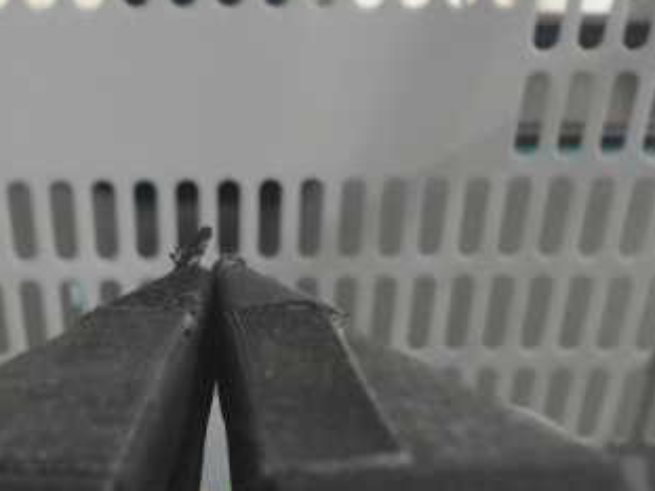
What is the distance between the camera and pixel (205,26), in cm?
Maybe 47.6cm.
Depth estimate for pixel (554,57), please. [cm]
Approximately 49.7cm.
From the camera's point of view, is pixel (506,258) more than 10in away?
Yep
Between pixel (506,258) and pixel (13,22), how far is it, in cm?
That's roughly 21.4cm.
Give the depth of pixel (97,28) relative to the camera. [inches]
Roughly 18.6in from the viewpoint.
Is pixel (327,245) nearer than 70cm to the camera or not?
Yep
